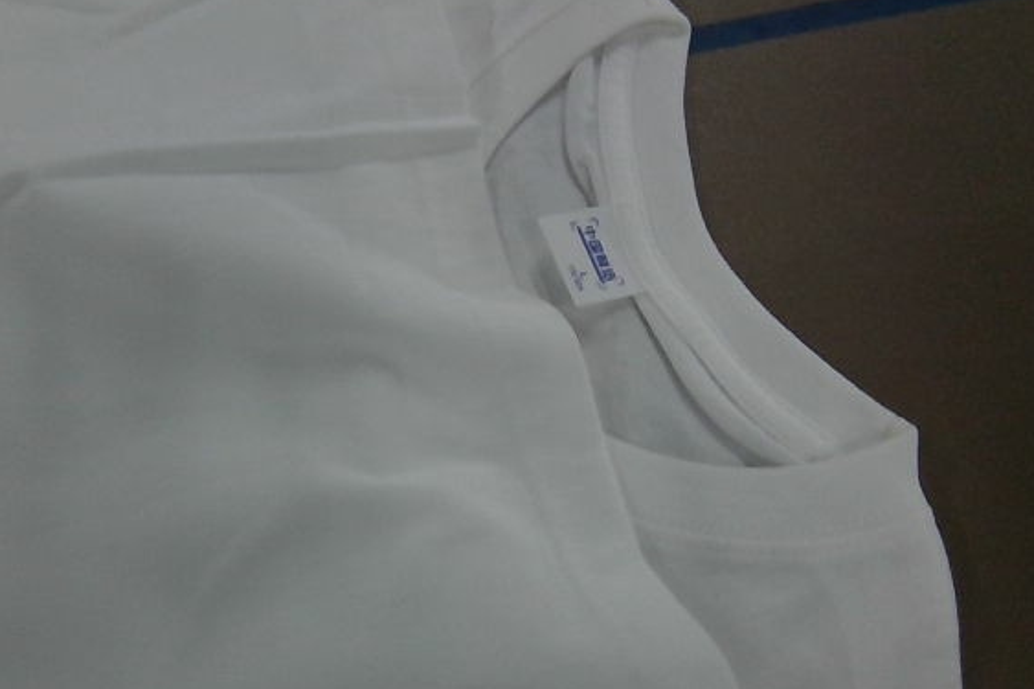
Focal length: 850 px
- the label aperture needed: 1.8 cm
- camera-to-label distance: 25.4 cm
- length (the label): 3.1 cm
